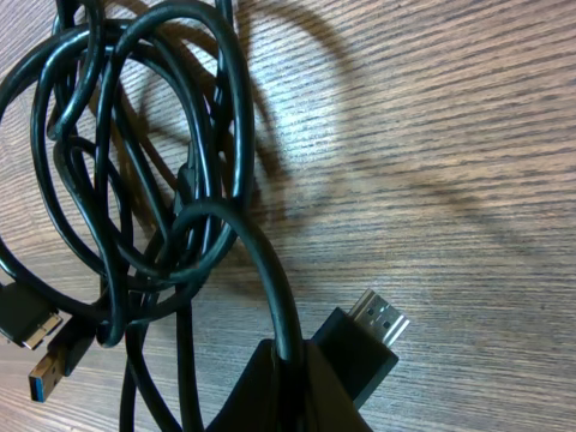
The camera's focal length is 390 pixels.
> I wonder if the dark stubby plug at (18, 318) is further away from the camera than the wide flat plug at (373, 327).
yes
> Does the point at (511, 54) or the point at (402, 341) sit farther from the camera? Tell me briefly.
The point at (402, 341) is further away.
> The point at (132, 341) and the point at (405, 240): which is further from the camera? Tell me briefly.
Farther: the point at (132, 341)
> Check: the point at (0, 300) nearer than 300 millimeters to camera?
yes
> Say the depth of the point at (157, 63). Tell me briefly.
The camera is 144 millimeters from the point at (157, 63).
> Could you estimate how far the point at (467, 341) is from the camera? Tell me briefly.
Its depth is about 128 millimeters.
